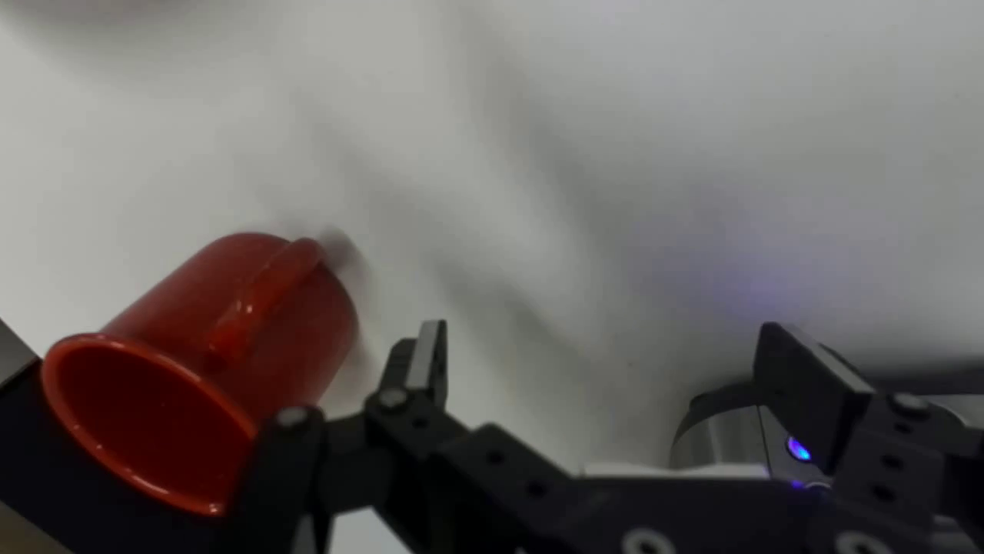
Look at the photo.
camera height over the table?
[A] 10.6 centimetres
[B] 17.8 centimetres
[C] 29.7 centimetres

B

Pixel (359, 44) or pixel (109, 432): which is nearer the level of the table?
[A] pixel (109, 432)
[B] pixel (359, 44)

B

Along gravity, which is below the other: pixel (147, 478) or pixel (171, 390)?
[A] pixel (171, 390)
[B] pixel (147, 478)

A

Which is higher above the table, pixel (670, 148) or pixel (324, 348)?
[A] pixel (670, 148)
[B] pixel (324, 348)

B

